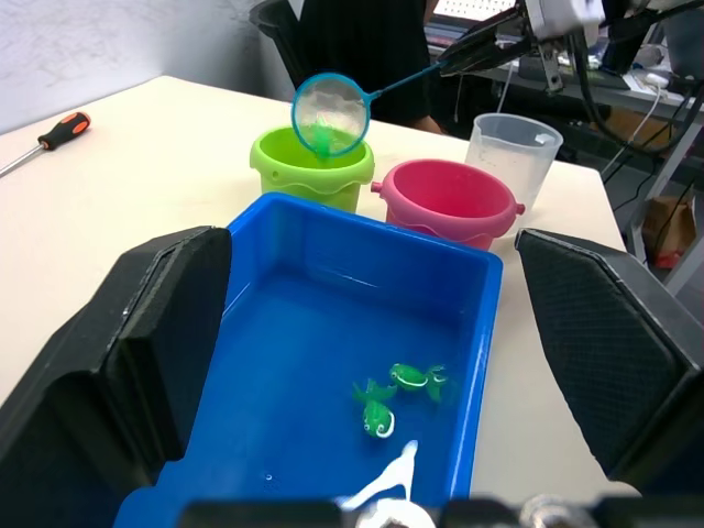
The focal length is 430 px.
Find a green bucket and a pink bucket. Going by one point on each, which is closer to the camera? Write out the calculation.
Green bucket: at (289, 169), depth: about 37.7 cm
Pink bucket: at (451, 200), depth: about 44.9 cm
Compare the depths: 37.7 < 44.9
Closer to the camera: green bucket
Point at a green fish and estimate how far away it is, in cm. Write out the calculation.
Location: (409, 378)
Edge pixels: (390, 368), (443, 385)
Size in pixels = sqrt((443 - 390)^2 + (385 - 368)^2) = 56 px
Actual size: about 3.7 cm
Depth = focal length * actual size / size in pixels = 430 * 3.7 / 56 = 28.4 cm
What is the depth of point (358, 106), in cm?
40.9
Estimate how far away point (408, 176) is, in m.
0.419
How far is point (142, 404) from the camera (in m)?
0.062
